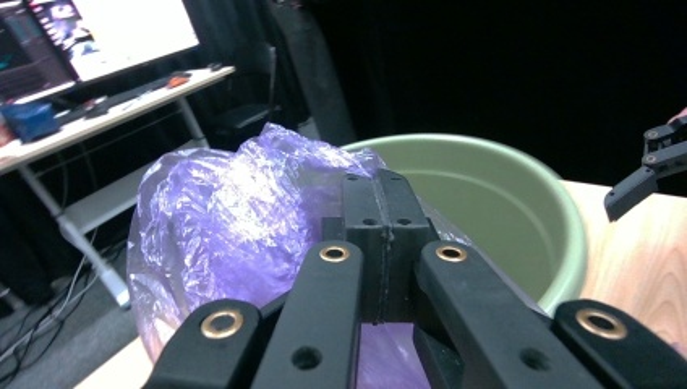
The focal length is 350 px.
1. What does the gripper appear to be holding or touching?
A purple plastic bag
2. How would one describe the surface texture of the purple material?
Crinkled, shiny and translucent
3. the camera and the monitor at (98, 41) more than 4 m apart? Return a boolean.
False
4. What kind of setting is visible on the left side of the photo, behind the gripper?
A desk with a lit screen stands in front of dark curtains or a dark backdrop.
